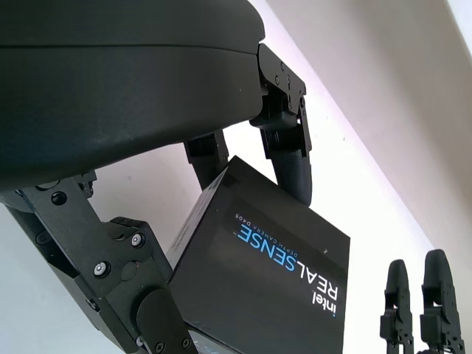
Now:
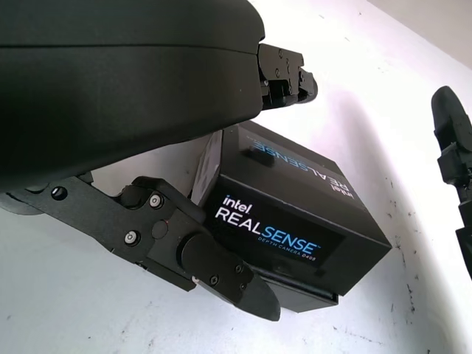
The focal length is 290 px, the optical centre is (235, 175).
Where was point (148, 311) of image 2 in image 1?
out of view
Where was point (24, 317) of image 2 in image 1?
out of view
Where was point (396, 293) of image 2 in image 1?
out of view
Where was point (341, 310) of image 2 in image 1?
out of view
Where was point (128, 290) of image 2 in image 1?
out of view
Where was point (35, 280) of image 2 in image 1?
out of view
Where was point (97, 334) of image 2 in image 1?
out of view
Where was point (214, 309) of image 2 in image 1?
out of view
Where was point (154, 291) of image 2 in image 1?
out of view
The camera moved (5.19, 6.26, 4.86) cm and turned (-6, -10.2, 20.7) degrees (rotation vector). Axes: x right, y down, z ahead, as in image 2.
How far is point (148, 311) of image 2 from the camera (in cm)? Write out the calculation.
Match in image 1: out of view, so can't triangulate
Depth by eye ≈ 14.4 cm
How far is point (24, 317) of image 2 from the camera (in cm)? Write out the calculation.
Match in image 1: out of view, so can't triangulate
Depth by eye ≈ 12.3 cm
